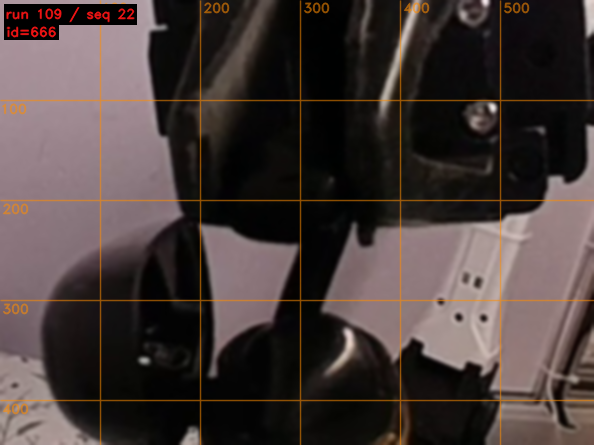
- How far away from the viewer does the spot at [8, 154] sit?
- Approximately 27.9 inches
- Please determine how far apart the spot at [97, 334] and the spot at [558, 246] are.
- Approximately 32.3 inches
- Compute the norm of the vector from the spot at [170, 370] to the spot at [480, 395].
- Approximately 20.1 inches
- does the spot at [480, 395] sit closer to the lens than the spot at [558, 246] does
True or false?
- True
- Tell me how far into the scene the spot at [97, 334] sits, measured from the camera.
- Approximately 3.1 inches
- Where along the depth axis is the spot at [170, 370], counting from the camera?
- Approximately 3.3 inches
